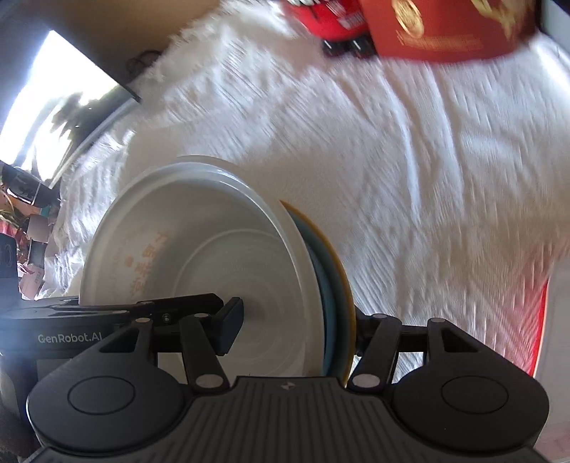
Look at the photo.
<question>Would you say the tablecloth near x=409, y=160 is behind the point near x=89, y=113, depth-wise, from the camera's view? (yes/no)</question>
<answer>no</answer>
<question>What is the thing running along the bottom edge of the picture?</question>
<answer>It's a black robotic gripper with rounded, jointed parts.</answer>
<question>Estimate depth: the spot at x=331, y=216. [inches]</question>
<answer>10 inches from the camera.</answer>
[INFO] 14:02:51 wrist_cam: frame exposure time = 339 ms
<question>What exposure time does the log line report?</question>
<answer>The log line reports an exposure time of 339 ms.</answer>
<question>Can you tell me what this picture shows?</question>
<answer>A black gripper is at a pale, round, bowl-like object with a blue and yellow rim behind it, above a wrinkled white cloth with red items near the edges.</answer>
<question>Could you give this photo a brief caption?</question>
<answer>Black gripper at a pale round dish</answer>
